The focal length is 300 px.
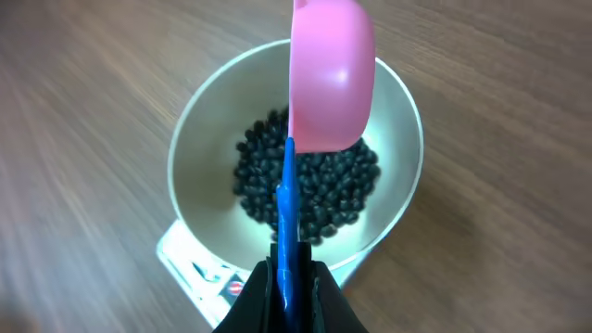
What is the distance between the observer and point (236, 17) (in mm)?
395

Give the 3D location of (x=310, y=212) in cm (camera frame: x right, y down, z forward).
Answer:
(1.1, 3.5, 22.9)

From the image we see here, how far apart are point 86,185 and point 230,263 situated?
283 millimetres

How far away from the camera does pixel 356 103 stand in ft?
0.399

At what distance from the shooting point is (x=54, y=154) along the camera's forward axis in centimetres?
39.0

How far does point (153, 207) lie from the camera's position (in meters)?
0.323

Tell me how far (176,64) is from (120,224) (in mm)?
210

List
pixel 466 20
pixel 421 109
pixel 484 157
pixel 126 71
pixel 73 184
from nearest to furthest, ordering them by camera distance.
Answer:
pixel 484 157
pixel 421 109
pixel 466 20
pixel 73 184
pixel 126 71

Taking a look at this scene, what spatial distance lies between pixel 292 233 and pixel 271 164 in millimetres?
163

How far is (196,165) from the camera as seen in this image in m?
0.230

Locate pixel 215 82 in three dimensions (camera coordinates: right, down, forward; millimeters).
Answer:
(-61, -64, 228)

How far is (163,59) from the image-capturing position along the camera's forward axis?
400 millimetres

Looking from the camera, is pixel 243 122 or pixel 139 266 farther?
pixel 139 266

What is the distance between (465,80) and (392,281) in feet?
0.656

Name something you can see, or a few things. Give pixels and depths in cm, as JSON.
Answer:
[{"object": "scoop", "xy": [330, 75], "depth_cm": 11.7}]

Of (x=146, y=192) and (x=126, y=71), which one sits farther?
(x=126, y=71)

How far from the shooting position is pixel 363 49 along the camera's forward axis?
0.386ft

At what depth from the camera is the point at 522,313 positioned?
0.709 ft
